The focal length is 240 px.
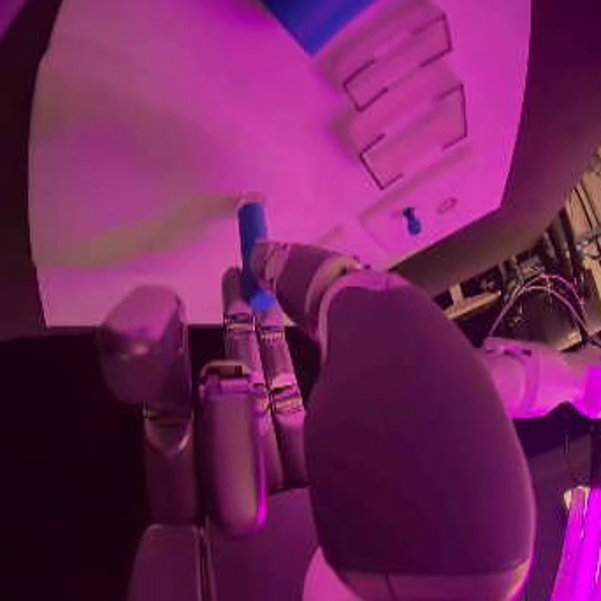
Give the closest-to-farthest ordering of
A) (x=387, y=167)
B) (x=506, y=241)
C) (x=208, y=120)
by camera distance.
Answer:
1. (x=208, y=120)
2. (x=387, y=167)
3. (x=506, y=241)

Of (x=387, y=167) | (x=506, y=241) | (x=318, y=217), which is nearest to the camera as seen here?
(x=387, y=167)

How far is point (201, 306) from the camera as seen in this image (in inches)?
10.06

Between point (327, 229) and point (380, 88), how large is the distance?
120 mm

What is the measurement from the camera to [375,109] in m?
0.110

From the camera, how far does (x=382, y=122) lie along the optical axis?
116mm

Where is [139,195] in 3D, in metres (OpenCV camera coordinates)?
(-0.092, -0.050, 0.116)

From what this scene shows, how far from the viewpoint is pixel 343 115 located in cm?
12.2

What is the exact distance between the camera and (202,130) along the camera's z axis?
10.4 cm

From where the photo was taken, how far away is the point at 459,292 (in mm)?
1312

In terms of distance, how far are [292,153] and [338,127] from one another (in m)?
0.030

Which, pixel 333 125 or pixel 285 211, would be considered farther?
pixel 285 211

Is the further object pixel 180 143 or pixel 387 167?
pixel 387 167

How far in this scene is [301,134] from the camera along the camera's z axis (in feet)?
0.415

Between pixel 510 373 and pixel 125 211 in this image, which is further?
pixel 510 373

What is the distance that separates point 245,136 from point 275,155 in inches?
0.89

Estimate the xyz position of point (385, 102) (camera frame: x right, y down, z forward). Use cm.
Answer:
(4.2, -8.6, 10.6)

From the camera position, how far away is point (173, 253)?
0.550ft

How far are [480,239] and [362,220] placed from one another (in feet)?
0.984

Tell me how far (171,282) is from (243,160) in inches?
4.56

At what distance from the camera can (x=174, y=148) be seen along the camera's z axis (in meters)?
0.103

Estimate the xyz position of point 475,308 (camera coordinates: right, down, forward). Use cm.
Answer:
(109.8, 0.5, 123.5)

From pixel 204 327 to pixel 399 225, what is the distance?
262 millimetres
